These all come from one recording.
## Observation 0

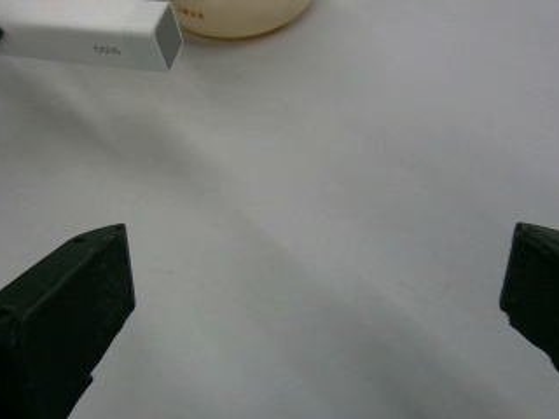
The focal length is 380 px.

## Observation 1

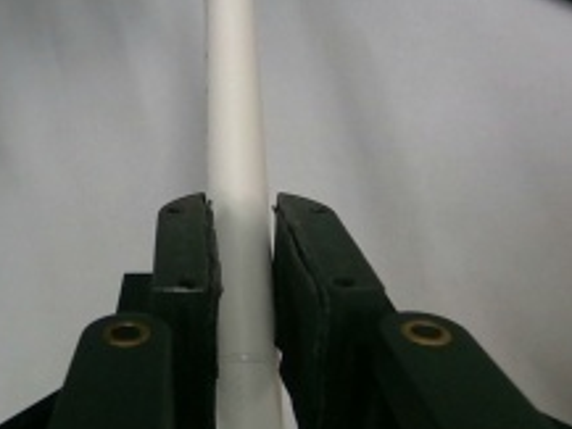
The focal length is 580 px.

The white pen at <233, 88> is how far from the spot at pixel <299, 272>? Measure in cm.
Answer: 4.4
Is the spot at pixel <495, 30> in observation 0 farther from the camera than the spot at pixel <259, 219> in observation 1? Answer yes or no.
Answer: Yes
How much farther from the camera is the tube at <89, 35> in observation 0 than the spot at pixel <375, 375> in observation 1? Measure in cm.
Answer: 6.8
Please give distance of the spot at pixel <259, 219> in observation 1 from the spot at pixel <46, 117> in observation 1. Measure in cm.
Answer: 13.5
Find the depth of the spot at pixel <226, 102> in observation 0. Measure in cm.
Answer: 20.2
